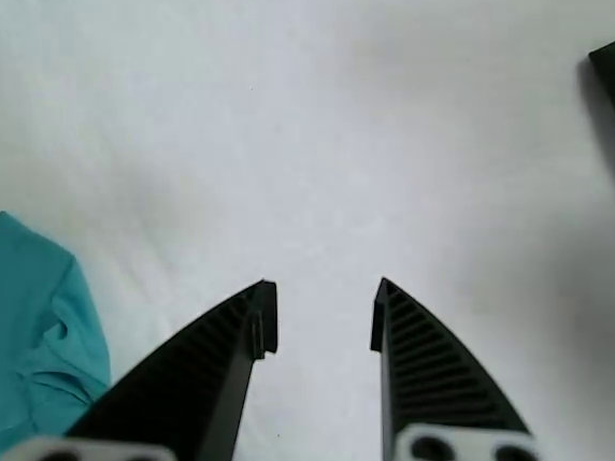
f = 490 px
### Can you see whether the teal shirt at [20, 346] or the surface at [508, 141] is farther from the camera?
the teal shirt at [20, 346]

